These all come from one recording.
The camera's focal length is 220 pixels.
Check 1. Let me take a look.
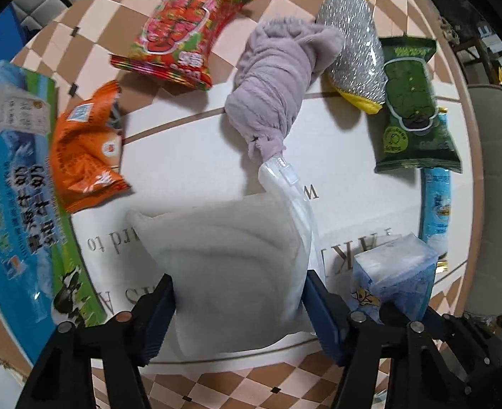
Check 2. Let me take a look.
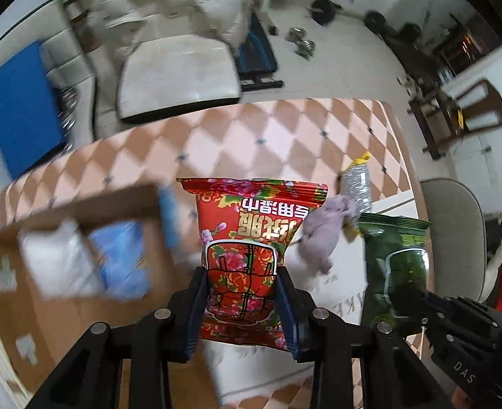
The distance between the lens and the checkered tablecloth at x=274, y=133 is 0.323 metres.
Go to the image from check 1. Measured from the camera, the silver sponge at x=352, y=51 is 0.111 metres away.
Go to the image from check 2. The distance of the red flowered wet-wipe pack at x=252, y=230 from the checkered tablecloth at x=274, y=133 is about 0.246 metres.
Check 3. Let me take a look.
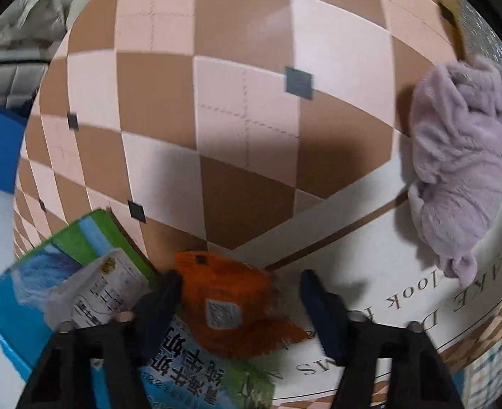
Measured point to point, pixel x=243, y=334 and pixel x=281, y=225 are 0.070 metres apart.
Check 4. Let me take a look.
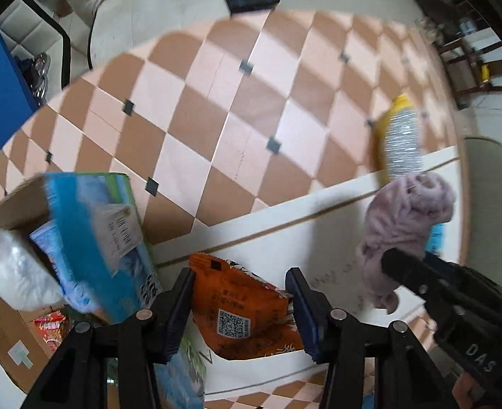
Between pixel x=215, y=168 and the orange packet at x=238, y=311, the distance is 0.136 metres.
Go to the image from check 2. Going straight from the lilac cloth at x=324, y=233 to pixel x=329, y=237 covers 0.009 metres.
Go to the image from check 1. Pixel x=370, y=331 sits 0.063 metres from the camera.
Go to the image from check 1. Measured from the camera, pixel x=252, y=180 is 0.153 metres away.
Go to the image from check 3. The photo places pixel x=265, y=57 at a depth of 0.072 metres.
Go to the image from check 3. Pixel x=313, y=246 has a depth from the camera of 0.100 metres.
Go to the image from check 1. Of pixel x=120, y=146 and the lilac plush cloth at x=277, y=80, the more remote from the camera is pixel x=120, y=146.
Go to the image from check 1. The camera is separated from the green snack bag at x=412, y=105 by 0.113 metres.
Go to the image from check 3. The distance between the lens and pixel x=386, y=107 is 0.071 metres.
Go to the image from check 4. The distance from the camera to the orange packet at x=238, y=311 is 0.095 metres.
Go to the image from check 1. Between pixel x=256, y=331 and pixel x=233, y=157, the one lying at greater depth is pixel x=233, y=157.
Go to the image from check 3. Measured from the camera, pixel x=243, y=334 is 0.112 metres away.
